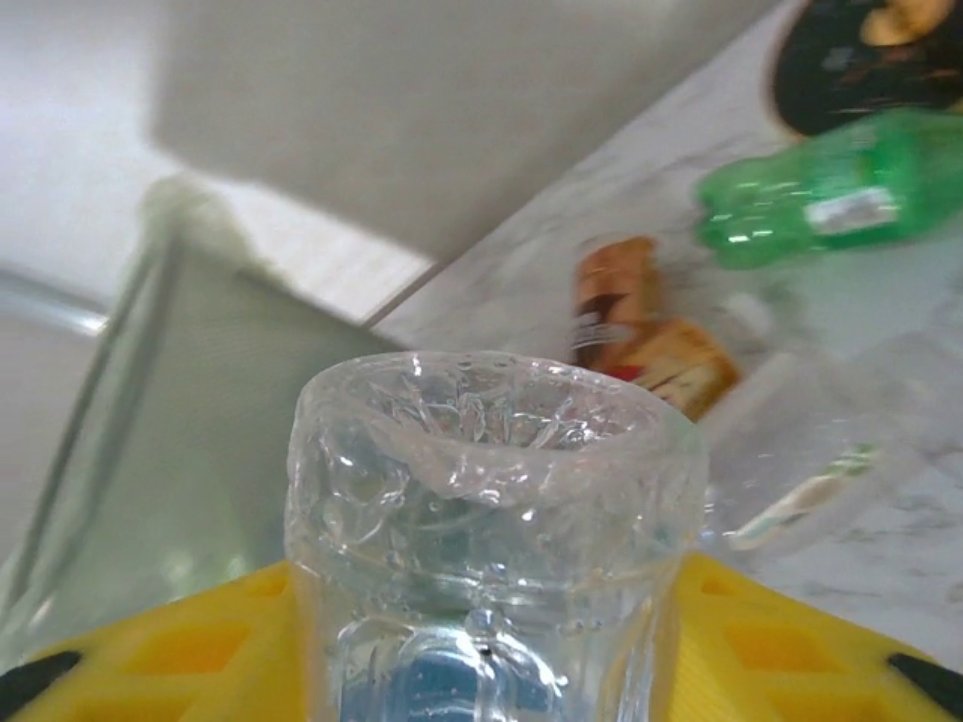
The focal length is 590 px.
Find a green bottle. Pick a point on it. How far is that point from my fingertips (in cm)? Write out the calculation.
Where the fingertips would meet: pixel (484, 594), depth ≈ 9.3 cm
Green bottle: pixel (880, 179), depth ≈ 26.5 cm
Ahead = object depth − fingertip depth = 26.5 − 9.3 = 17.2 cm
Right of the fingertips ≈ 18.0 cm
Down from the fingertips ≈ -12.0 cm
Distance = √(ahead² + right² + down²) = √(17.2² + 18.0² + (-12.0)²) = 27.6 cm
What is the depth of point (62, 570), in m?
0.251
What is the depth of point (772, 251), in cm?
32.6
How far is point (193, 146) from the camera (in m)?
0.551
